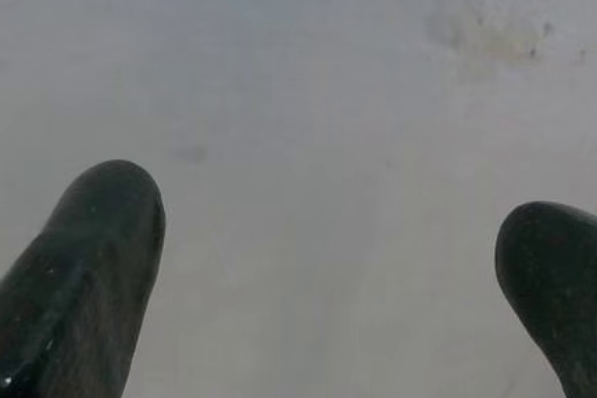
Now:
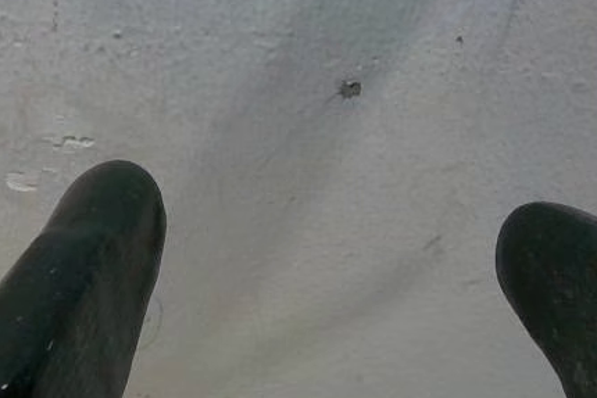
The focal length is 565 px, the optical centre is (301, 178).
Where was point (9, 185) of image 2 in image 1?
out of view
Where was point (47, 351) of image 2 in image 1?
on the gripper
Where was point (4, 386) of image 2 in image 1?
on the gripper
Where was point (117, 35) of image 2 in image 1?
out of view
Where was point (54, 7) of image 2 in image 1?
out of view
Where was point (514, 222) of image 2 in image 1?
on the gripper
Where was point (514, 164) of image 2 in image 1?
out of view
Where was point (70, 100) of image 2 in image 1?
out of view
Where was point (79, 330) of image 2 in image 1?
on the gripper
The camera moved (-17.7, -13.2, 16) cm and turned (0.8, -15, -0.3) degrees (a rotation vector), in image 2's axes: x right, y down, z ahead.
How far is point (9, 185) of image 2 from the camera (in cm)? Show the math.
Match in image 1: out of view, so can't triangulate
Depth by eye ≈ 23.3 cm
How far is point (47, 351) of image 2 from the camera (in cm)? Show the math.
Match in image 1: it moves with the camera, so can't triangulate
Depth by eye ≈ 5.9 cm
